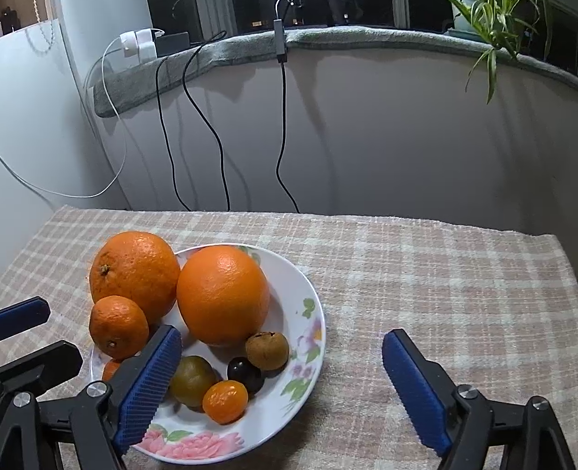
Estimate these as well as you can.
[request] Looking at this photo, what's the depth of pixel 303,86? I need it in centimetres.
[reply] About 39.0cm.
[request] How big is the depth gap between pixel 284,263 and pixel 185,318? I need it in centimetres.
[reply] The gap is 5.0cm.
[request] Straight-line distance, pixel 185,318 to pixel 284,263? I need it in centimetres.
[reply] Straight line: 8.6cm.
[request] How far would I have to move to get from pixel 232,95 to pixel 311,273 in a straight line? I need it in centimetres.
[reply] Looks like 32.7cm.
